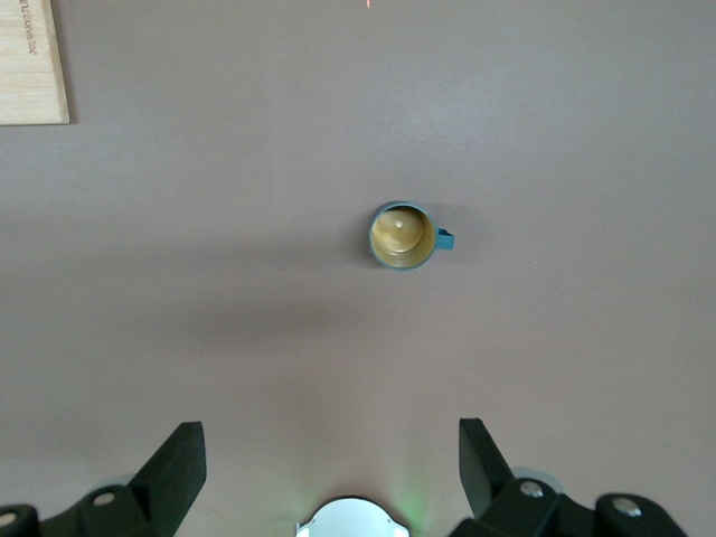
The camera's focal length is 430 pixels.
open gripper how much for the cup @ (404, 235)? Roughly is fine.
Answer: around 10 cm
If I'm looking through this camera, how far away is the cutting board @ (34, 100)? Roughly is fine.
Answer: around 58 cm
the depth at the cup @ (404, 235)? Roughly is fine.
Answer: around 61 cm
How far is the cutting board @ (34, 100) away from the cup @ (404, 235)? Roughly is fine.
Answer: around 54 cm
